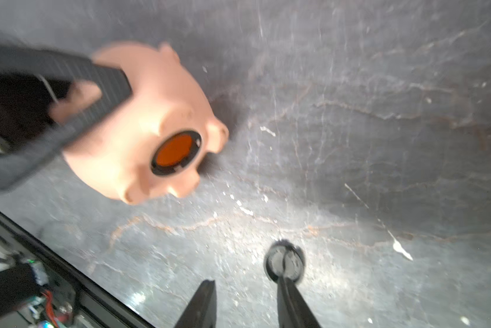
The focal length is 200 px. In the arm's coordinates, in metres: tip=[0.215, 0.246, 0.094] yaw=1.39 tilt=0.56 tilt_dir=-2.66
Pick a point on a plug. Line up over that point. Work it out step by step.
Plug: pixel (284, 259)
Going straight down, the gripper lands at: (287, 233)
Error right in the image ≈ -0.002 m
Error up in the image ≈ -0.022 m
Image right, in the arm's axes = (cos(yaw), sin(yaw)) = (cos(1.39), sin(1.39)) = (0.180, 0.984)
Image up, in the arm's axes = (-sin(yaw), cos(yaw)) = (-0.984, 0.180)
Move = error right × image right + error up × image up = -0.002 × (0.180, 0.984) + (-0.022) × (-0.984, 0.180) = (0.021, -0.006) m
New position = tip + move = (0.215, 0.246) + (0.021, -0.006) = (0.236, 0.240) m
Distance to move = √(0.021² + (-0.006)²) = 0.022 m
Lined up already (within 0.02 m)? 0.022 ≥ 0.02, so no
